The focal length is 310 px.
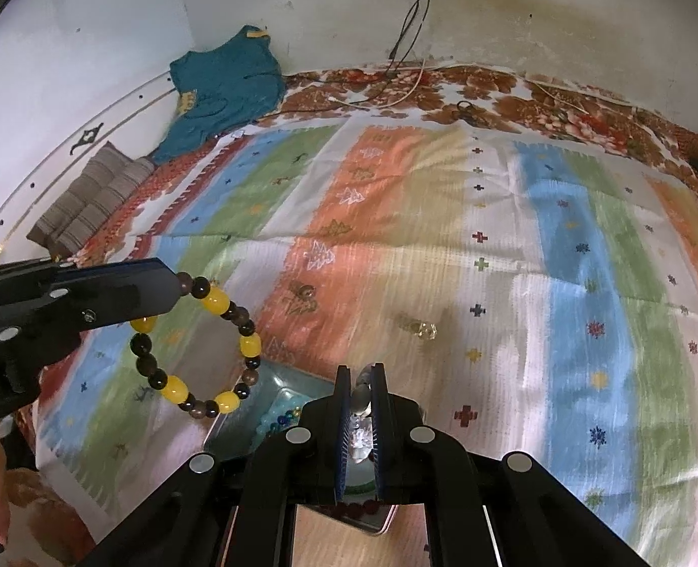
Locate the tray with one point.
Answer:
[230,429]

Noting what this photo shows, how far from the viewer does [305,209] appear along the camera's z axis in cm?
45.5

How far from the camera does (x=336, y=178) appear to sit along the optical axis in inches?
19.47

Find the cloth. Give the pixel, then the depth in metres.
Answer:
(568,275), 0.298 metres

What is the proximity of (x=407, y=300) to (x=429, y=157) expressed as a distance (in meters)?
0.31

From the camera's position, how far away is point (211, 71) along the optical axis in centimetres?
82.7

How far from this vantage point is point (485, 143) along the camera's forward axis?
51.5 cm

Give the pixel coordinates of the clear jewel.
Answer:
[424, 329]

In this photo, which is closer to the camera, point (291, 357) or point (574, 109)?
point (291, 357)

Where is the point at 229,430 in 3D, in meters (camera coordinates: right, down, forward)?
(-0.096, 0.114, 0.212)

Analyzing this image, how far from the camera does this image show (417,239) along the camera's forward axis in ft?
1.20

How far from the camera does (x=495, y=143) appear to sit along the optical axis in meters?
0.52

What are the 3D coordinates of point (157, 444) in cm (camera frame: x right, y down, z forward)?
(-19.9, 15.9, 24.1)

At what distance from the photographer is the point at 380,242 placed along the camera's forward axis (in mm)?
379

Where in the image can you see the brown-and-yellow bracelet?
(199, 346)

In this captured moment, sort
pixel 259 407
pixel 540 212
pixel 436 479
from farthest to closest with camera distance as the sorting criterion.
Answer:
pixel 540 212 > pixel 259 407 > pixel 436 479

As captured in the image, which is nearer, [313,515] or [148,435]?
[313,515]

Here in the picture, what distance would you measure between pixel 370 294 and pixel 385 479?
0.28 metres

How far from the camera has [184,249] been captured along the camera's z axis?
44.4 centimetres

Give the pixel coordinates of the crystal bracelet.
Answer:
[361,436]

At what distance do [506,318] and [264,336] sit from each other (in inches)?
9.87

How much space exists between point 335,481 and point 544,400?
0.25 m
